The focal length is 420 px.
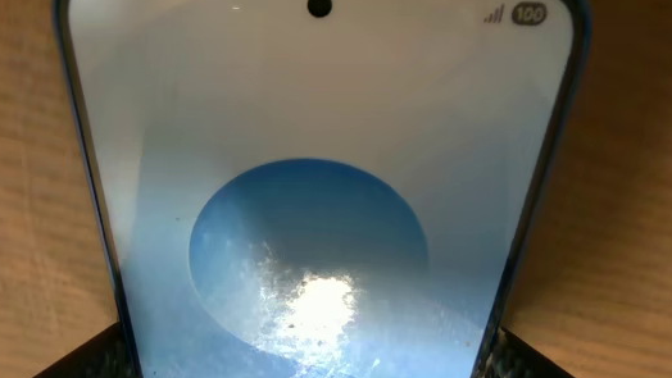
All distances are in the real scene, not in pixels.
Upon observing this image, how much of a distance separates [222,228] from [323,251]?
0.02m

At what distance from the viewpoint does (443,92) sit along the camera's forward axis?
0.06 m

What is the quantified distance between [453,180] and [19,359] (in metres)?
0.11

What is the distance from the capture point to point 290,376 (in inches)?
3.36

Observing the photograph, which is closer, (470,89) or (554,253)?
(470,89)

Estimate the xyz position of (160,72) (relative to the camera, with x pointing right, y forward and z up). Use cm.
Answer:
(-2.6, 6.1, 1.7)

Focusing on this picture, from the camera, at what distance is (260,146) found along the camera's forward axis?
65mm

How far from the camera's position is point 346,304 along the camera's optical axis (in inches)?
3.07

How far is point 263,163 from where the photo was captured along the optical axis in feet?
0.22

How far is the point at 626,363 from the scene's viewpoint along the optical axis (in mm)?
99

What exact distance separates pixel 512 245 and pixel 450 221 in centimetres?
1.3

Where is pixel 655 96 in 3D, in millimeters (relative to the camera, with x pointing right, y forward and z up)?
(53, 72, 15)

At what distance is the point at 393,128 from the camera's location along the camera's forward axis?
0.07m

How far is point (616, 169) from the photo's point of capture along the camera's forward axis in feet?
0.25

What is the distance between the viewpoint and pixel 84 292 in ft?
0.28

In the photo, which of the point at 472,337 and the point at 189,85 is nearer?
the point at 189,85

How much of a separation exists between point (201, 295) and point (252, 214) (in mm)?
20

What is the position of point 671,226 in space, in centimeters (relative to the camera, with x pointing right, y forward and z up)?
(6.5, 8.3, -0.7)

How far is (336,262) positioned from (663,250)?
6.6 cm

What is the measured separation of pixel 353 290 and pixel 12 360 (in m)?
0.09
